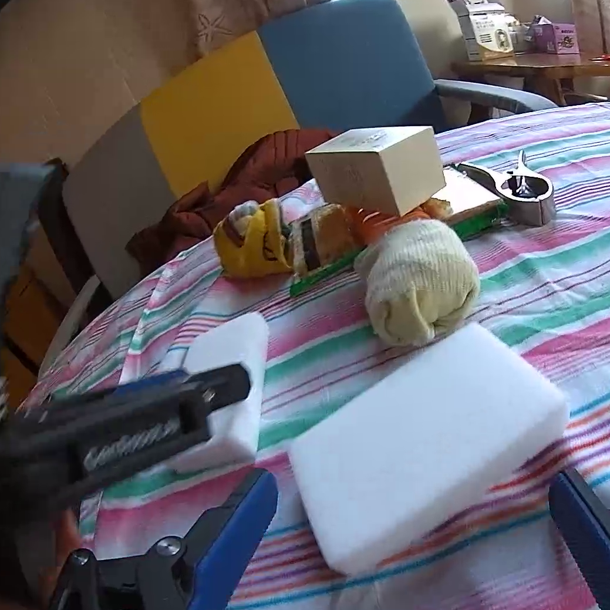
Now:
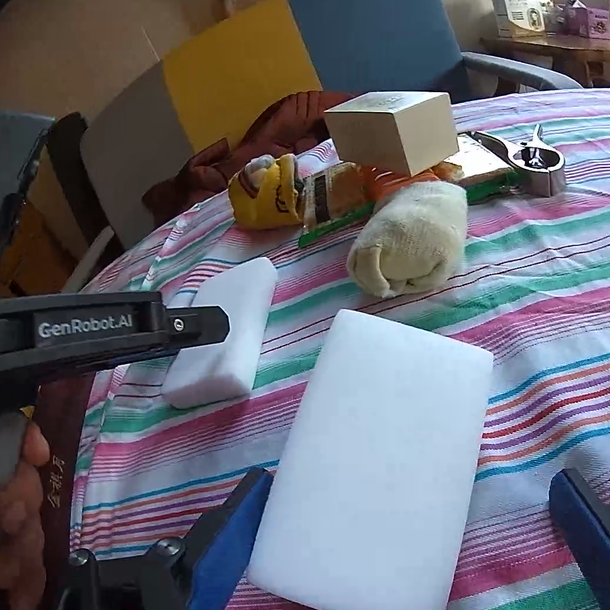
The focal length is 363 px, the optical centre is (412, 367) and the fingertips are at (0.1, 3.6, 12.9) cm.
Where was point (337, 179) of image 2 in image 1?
[323, 222]
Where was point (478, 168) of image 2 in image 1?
[467, 202]
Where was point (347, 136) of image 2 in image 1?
[332, 177]
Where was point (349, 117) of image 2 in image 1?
[333, 158]
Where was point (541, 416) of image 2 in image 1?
[559, 462]
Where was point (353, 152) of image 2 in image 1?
[339, 194]
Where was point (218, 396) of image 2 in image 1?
[222, 459]
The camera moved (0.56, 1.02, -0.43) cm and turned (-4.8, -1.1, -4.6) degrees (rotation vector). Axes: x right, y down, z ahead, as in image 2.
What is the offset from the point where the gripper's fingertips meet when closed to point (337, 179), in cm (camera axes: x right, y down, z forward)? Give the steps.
Match in image 1: (323, 222)
Lens distortion: too large to triangulate
Estimated depth ≈ 26.1 cm
Right of the camera ≈ -6.1 cm
Down from the camera ≈ -15.3 cm
Offset = (right, down, depth) - fingertips = (-6.1, -15.3, 26.1) - (0.1, 3.6, 12.9) = (-6.2, -18.9, 13.2) cm
Would closing now pinch that exact spot? no
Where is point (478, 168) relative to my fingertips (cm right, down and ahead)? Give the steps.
Match in image 1: (467, 202)
Lens distortion: too large to triangulate
Estimated depth ≈ 22.2 cm
Right of the camera ≈ 4.6 cm
Down from the camera ≈ -13.9 cm
Offset = (right, down, depth) - fingertips = (4.6, -13.9, 22.2) - (0.1, 3.6, 12.9) = (4.5, -17.5, 9.3) cm
Would closing now pinch that exact spot? no
